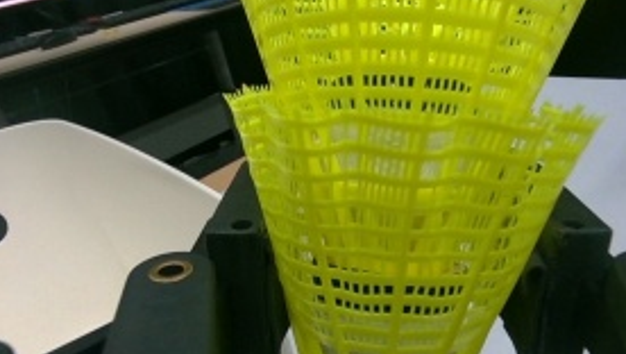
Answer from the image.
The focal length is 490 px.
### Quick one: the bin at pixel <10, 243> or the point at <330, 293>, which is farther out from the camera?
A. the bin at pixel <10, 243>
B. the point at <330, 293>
A.

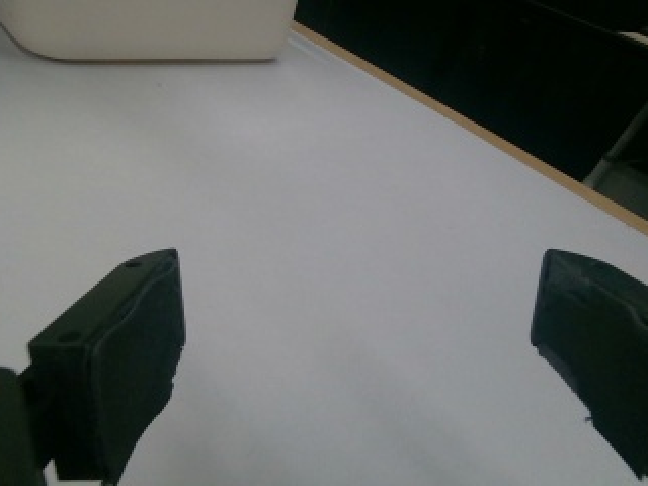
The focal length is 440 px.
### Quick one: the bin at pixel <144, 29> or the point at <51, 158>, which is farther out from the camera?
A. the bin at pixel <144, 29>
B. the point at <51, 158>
A.

